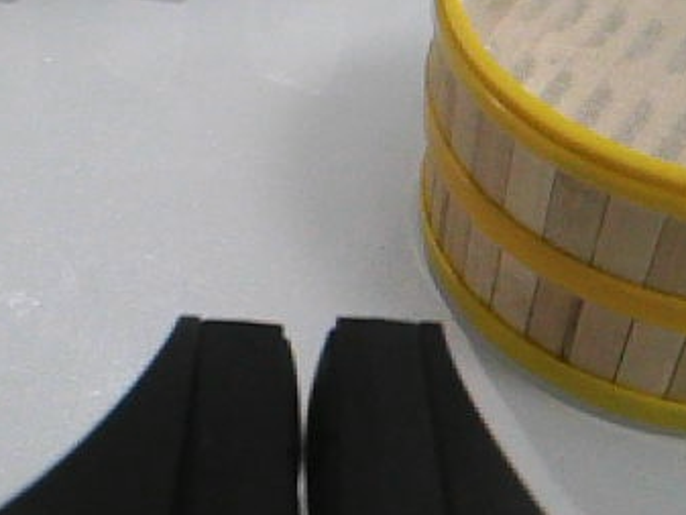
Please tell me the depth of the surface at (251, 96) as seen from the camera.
about 52.1cm
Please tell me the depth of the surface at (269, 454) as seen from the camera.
about 9.2cm
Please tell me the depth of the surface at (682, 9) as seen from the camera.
about 41.0cm
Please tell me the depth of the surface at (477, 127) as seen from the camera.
about 34.9cm
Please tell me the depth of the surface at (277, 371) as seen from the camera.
about 10.5cm
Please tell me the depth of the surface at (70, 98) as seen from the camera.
about 51.7cm
